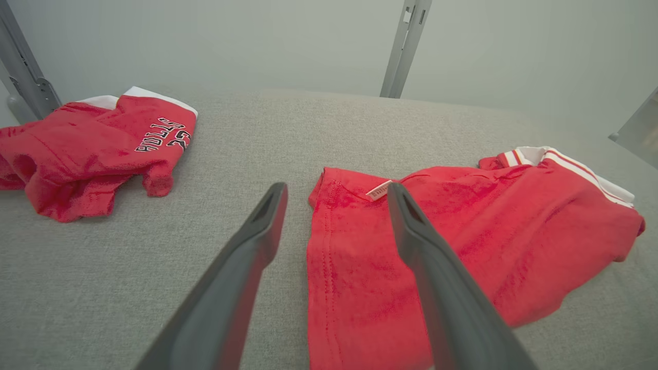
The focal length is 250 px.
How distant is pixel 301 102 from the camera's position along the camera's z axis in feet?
1.383

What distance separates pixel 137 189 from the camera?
9.39 inches

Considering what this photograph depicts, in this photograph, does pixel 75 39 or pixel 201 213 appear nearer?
pixel 201 213

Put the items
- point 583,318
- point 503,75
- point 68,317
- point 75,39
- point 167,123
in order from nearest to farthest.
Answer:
point 68,317 < point 583,318 < point 167,123 < point 75,39 < point 503,75

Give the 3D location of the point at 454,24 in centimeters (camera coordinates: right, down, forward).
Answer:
(35.9, -43.5, 70.0)

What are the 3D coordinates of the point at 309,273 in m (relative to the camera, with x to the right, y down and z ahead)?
(-0.013, 0.069, 0.176)

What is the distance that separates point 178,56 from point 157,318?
2.342 ft

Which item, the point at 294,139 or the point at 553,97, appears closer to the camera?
the point at 294,139

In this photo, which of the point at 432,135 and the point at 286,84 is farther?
the point at 286,84

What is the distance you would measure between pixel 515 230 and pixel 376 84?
678 mm

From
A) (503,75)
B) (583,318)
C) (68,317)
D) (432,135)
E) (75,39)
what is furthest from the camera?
(503,75)

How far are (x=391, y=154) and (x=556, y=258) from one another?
19.5 cm

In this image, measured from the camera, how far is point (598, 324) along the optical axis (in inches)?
8.45

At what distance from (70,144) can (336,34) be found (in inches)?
25.53

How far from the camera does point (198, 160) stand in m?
0.278

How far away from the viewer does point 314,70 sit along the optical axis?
73.7 centimetres

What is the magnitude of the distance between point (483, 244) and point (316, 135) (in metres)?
0.230

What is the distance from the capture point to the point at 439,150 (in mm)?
354

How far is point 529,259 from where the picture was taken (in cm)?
19.7

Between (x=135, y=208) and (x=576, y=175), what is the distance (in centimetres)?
44.2

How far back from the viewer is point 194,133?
12.40 inches

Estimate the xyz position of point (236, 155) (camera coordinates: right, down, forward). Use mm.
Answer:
(-107, -24, 291)

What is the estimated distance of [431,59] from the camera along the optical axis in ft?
2.496
